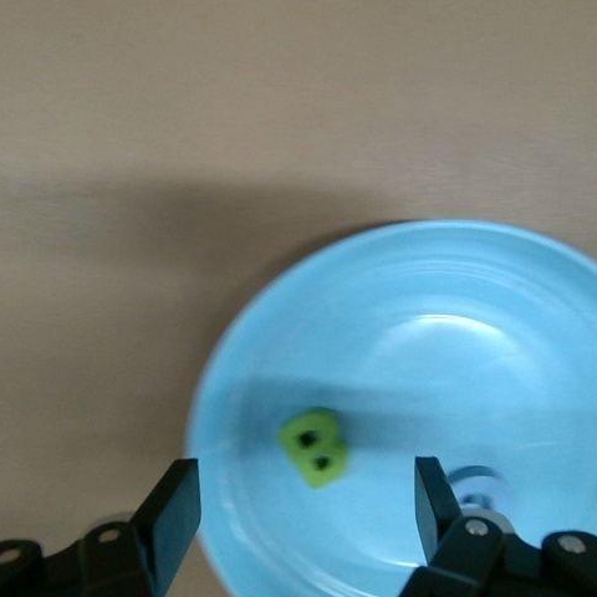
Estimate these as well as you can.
[INFO] finger alignment to the blue plate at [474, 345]: Right 6.8 centimeters, up 3.7 centimeters.
[INFO] the blue plate distance to camera: 19.8 centimeters.
